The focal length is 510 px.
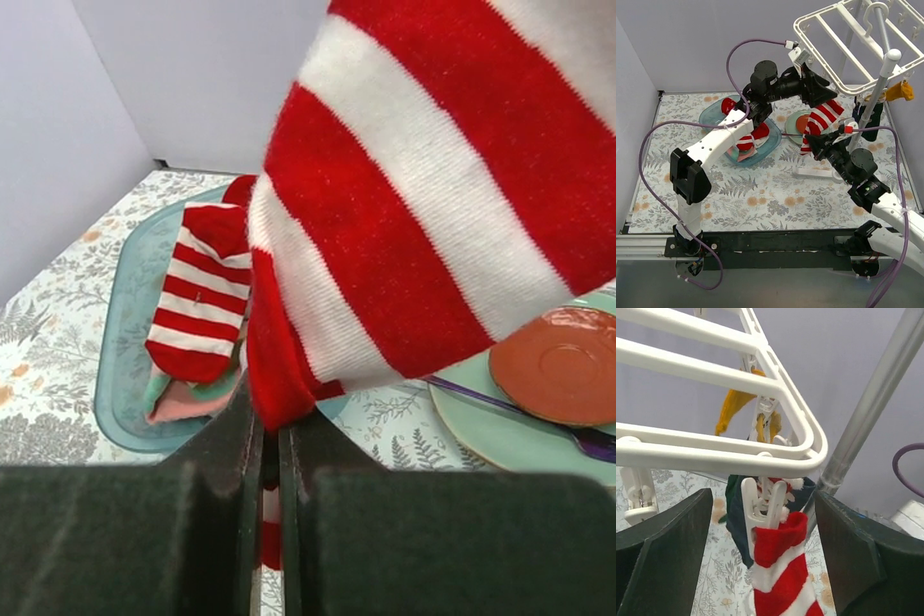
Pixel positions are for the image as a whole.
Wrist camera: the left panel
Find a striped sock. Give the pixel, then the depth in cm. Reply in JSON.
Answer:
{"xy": [195, 302], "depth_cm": 44.4}

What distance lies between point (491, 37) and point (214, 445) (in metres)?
0.08

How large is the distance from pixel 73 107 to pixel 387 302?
0.87 m

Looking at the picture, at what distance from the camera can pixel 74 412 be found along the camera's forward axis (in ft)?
1.75

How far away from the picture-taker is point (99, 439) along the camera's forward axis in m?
0.50

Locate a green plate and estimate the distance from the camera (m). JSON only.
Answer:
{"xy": [561, 435], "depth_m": 0.385}

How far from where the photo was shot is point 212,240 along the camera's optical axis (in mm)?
440

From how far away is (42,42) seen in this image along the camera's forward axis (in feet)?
2.41

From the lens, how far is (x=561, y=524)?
32 mm

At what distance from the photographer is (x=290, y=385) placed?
0.311ft

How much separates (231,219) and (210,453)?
377mm

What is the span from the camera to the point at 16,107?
718 millimetres

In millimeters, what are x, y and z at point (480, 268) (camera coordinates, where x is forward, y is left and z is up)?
(83, -28, 6)

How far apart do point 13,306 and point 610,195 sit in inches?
31.38

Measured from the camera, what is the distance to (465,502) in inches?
1.29

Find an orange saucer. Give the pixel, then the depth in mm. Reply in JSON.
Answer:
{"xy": [574, 366], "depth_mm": 415}

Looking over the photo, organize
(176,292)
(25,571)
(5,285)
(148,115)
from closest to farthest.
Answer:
(25,571), (176,292), (5,285), (148,115)

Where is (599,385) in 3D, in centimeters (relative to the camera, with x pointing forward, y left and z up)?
(39.3, -22.2, -5.9)

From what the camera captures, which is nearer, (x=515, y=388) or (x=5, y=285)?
(x=515, y=388)

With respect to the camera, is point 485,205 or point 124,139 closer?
point 485,205
